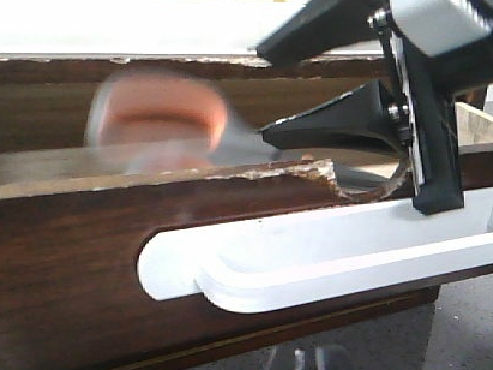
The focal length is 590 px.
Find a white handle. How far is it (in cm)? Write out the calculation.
Pixel: (348, 246)
Edges: (331, 208), (343, 294)
Size in pixels = sqrt((343 - 331)^2 + (294 - 208)^2) = 87 px
Actual size ≈ 3.7 cm
Depth = focal length * actual size / size in pixels = 590 * 3.7 / 87 = 25.1 cm
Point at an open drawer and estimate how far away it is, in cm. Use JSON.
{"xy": [73, 269], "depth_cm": 21.9}
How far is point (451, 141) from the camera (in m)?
0.25
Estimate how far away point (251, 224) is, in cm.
23.9
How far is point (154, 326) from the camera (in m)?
0.25
